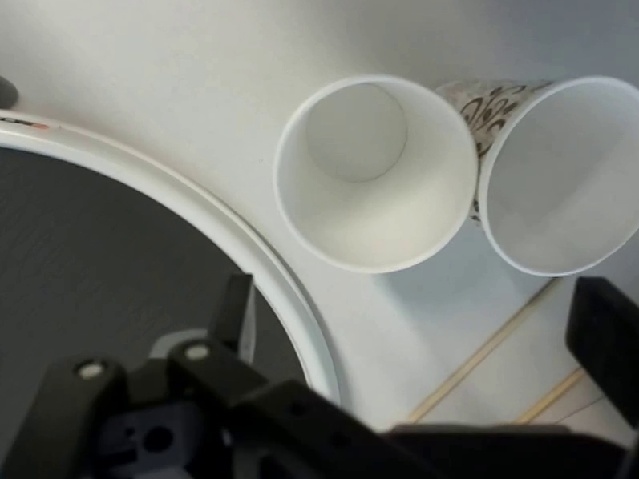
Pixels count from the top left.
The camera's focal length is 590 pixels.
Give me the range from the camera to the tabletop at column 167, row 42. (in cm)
The tabletop at column 167, row 42 sits about 33.8 centimeters away.
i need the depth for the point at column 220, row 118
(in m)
That's 0.354 meters.
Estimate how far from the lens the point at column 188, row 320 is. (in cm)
Somewhere near 37.7 centimeters.
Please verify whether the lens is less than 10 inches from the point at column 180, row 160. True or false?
False
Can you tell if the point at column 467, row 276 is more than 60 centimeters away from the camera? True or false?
False
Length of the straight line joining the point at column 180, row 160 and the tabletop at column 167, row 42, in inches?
~2.8 inches
